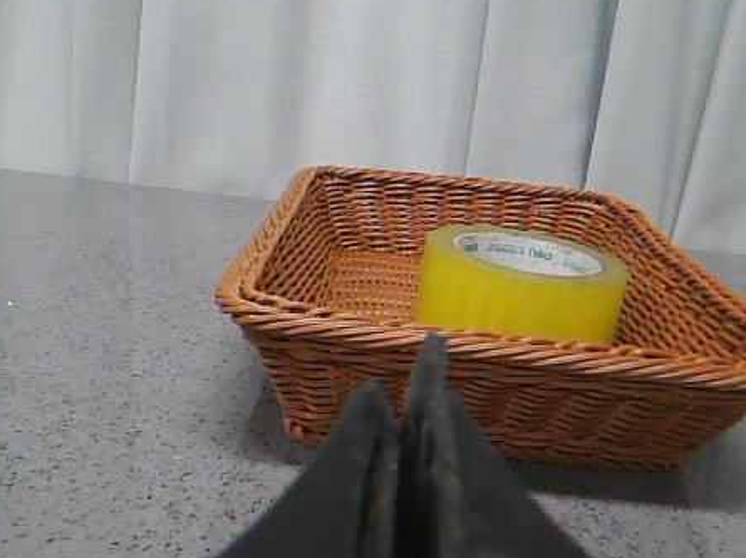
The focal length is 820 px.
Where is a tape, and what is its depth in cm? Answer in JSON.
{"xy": [520, 282], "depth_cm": 39.8}
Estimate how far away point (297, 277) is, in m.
0.450
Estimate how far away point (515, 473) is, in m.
0.347
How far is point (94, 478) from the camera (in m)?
0.309
